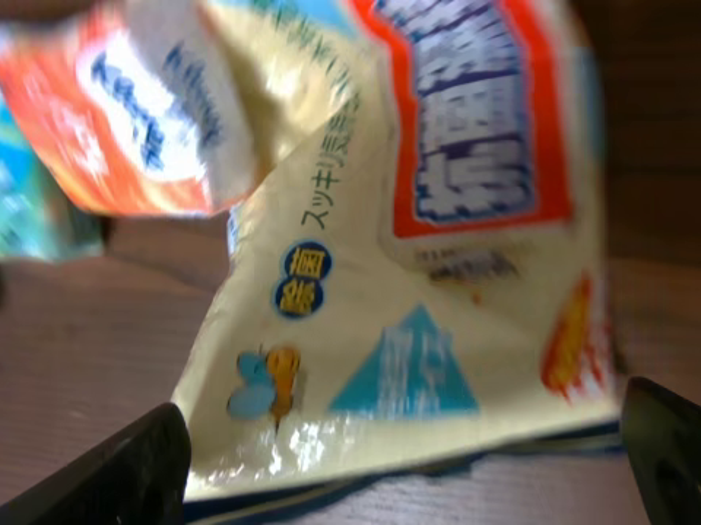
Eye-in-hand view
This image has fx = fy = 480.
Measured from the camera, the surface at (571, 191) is 0.094m away.
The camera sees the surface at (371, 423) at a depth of 0.099m.
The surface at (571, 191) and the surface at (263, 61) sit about 0.087m from each other.
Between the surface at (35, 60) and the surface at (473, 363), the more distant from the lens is the surface at (35, 60).
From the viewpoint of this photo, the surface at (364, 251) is 0.113m away.
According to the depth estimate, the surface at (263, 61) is 0.129m from the camera.
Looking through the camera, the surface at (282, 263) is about 0.115m away.
